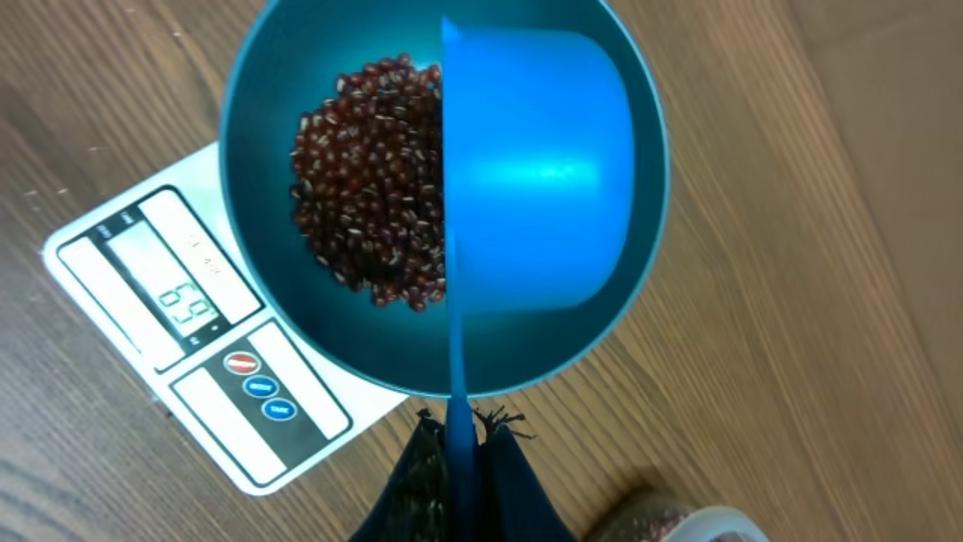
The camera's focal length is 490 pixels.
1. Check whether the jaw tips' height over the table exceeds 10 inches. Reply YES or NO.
NO
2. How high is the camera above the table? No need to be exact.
11 inches
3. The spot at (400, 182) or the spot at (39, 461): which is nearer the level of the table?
the spot at (39, 461)
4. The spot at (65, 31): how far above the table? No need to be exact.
0 inches
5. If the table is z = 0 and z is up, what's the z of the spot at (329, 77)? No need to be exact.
2 inches
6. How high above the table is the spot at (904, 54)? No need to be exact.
2 inches
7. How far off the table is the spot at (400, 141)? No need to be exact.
2 inches
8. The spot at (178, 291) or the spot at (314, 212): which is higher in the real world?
the spot at (314, 212)
